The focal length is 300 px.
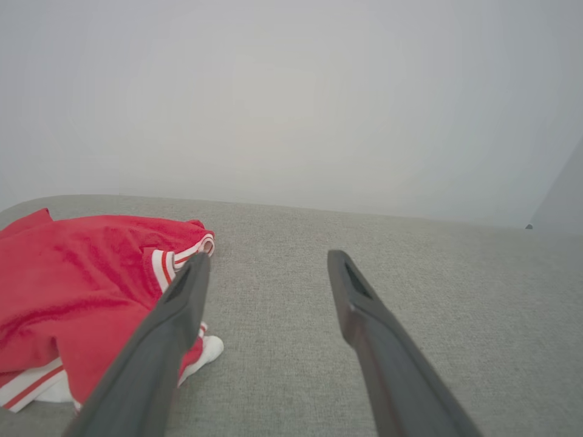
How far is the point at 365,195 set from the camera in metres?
0.634

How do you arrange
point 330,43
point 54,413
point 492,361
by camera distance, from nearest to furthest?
point 54,413
point 492,361
point 330,43

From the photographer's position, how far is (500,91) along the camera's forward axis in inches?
21.65

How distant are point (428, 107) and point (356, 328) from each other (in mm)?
574

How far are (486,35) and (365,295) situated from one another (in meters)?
0.611

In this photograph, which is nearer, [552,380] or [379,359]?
[379,359]

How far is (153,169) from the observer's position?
0.560 m

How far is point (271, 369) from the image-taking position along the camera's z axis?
0.718 ft

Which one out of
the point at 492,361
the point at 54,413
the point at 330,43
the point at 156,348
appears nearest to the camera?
the point at 156,348

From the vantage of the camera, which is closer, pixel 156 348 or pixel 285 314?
pixel 156 348

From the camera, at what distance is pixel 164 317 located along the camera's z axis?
0.241 ft

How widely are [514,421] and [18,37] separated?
75.7 centimetres

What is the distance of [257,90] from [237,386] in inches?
17.69

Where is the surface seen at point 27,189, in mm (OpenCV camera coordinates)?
(-538, -59, 560)

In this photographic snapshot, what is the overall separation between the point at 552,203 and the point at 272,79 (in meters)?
0.727

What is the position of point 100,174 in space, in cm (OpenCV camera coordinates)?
(-37.4, -8.6, 55.6)

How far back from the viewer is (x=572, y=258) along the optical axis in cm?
41.1

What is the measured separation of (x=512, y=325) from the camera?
283mm

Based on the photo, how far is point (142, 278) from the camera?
236mm

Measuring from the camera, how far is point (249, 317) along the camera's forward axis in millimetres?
255

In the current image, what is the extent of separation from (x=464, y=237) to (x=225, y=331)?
345mm

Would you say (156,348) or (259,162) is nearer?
(156,348)

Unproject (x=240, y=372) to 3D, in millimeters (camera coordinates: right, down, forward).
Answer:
(-37, 111, 214)
